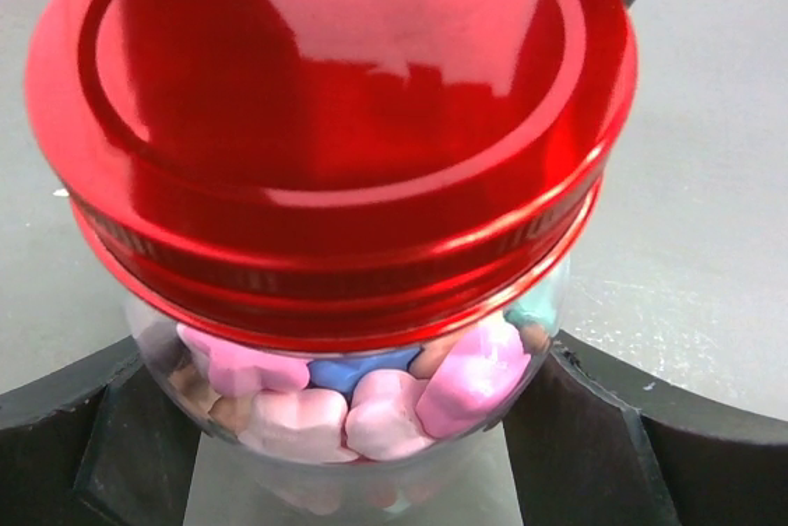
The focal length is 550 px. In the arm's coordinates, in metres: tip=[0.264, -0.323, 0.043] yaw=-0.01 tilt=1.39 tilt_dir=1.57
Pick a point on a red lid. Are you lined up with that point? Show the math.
Red lid: at (327, 84)
Going straight down, the gripper lands at: (351, 309)
Offset right in the picture ≈ 0.007 m, after correcting for the viewing angle (in raw pixels, the point is left of the landing spot)
Offset up in the picture ≈ -0.017 m, after correcting for the viewing angle (in raw pixels, the point is above the landing spot)
Picture right, in the arm's axes = (cos(yaw), sin(yaw)) = (cos(-0.01), sin(-0.01)) = (1.000, -0.010)
Picture up, in the arm's axes = (-sin(yaw), cos(yaw)) = (0.010, 1.000)
Move = offset right · picture right + offset up · picture up = 0.007 · (1.000, -0.010) + (-0.017) · (0.010, 1.000) = (0.007, -0.017) m
Target = tip + move = (0.264, -0.323) + (0.007, -0.017) = (0.271, -0.340) m
Distance to move = √(0.007² + (-0.017)²) = 0.018 m
Lined up (within 0.02 m)? 0.018 < 0.02, so yes
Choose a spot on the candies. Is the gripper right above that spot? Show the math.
Candies: at (356, 406)
Going straight down, the gripper lands at: (351, 309)
Offset right in the picture ≈ 0.006 m
Offset up in the picture ≈ -0.040 m
Picture right, in the arm's axes = (cos(yaw), sin(yaw)) = (cos(-0.01), sin(-0.01)) = (1.000, -0.010)
Picture up, in the arm's axes = (-sin(yaw), cos(yaw)) = (0.010, 1.000)
Move = offset right · picture right + offset up · picture up = 0.006 · (1.000, -0.010) + (-0.040) · (0.010, 1.000) = (0.006, -0.040) m
Target = tip + move = (0.264, -0.323) + (0.006, -0.040) = (0.270, -0.363) m
Distance to move = √(0.006² + (-0.040)²) = 0.040 m
Lined up (within 0.02 m)? 0.040 ≥ 0.02, so no
